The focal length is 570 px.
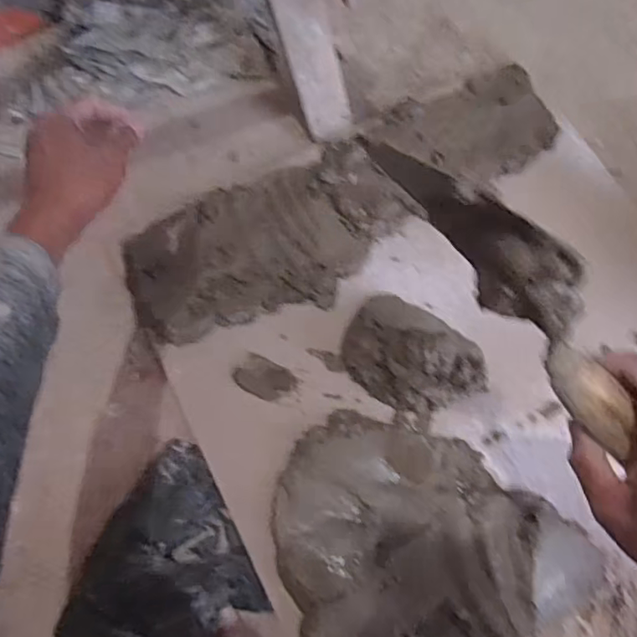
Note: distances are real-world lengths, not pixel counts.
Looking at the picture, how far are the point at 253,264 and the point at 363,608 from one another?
0.38 metres

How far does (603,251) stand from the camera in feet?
2.23

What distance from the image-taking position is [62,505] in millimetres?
635

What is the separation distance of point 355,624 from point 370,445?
16.9 centimetres

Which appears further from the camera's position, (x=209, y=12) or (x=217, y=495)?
(x=209, y=12)

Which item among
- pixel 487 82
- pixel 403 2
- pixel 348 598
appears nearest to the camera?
pixel 348 598

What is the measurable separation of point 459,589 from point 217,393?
322 millimetres

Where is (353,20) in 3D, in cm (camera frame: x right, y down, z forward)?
(5.2, -43.7, 81.1)

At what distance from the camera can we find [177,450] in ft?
2.09

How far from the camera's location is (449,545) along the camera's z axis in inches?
22.93

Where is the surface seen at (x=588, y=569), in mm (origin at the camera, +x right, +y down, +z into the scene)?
(279, 258, 586)

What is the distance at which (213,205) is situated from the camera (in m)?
0.69

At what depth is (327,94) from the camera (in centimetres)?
66.8

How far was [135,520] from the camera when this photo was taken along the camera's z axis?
2.001 feet

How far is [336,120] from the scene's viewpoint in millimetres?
699

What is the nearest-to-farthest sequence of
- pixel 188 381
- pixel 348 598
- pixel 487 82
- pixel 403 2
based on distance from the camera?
pixel 348 598 < pixel 188 381 < pixel 487 82 < pixel 403 2

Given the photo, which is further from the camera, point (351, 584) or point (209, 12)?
point (209, 12)

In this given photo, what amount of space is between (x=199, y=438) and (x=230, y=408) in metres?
0.04

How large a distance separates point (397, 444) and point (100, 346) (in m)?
0.35

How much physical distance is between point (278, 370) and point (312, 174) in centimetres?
24.5

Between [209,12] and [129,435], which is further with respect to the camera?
[209,12]

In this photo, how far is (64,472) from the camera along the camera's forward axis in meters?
0.64

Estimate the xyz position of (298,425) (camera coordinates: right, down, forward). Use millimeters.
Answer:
(-21, 117, 634)
